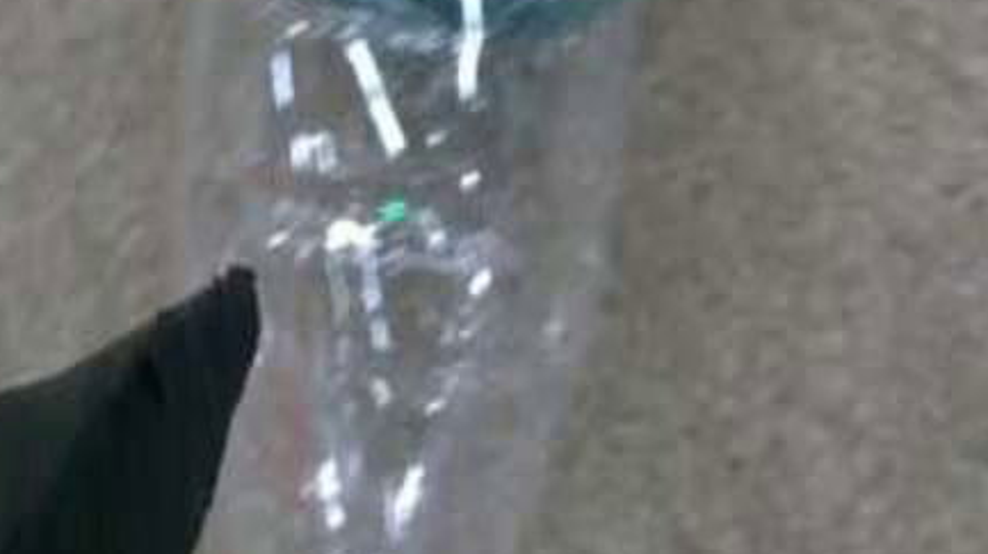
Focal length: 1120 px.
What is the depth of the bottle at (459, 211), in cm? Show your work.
True span ≈ 5.5 cm
Endpoints: (188, 195), (611, 220)
Span in the image = √((611 − 188)² + (220 − 195)²) = 424 px
Depth = focal length × true span ÷ span in the image = 1120 × 5.5 ÷ 424 = 14.5 cm
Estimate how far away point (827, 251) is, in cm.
17.8
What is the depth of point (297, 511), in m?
0.138
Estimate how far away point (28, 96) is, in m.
0.194
